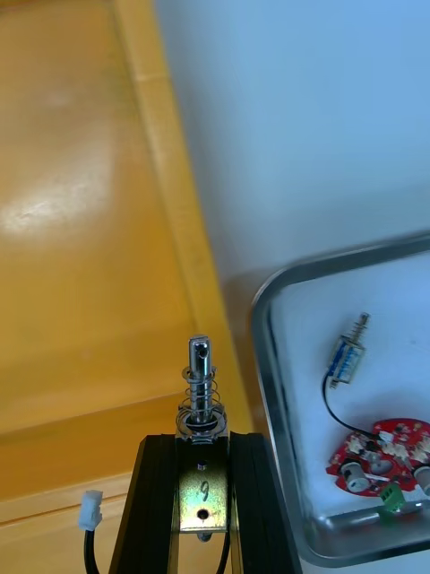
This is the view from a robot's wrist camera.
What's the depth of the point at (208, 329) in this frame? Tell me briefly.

Around 18.6 centimeters.

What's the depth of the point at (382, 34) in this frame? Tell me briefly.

Around 21.7 centimeters.

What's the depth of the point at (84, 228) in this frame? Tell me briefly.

Around 23.4 centimeters.

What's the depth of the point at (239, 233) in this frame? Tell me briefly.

Around 24.2 centimeters.

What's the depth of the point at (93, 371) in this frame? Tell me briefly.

Around 25.9 centimeters.

